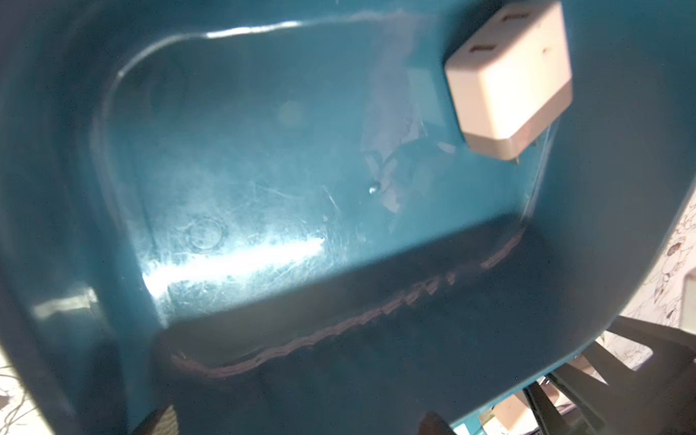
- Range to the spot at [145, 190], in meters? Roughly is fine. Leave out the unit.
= 0.11
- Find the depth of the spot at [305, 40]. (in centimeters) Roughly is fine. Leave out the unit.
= 12
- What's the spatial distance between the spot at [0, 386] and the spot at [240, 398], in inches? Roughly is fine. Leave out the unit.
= 4
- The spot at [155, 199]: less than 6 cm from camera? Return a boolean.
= False
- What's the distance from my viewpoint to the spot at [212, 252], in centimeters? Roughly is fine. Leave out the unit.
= 13
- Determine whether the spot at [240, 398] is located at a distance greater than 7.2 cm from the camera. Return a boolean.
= True
